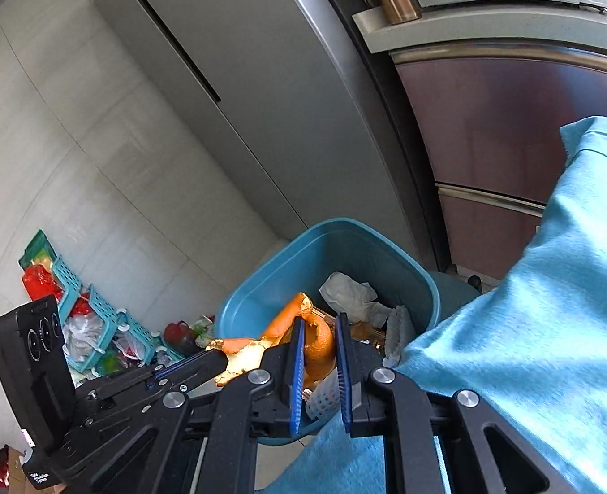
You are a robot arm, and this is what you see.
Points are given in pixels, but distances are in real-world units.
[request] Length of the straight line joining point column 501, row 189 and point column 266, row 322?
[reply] 51.9 cm
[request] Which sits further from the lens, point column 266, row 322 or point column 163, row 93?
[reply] point column 163, row 93
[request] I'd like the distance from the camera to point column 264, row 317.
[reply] 32.8 cm
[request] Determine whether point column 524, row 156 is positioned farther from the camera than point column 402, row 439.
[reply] yep
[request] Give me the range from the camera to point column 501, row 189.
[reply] 45.3 cm
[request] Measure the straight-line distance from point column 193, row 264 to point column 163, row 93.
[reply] 83.0 cm
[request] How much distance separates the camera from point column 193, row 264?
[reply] 129.8 cm
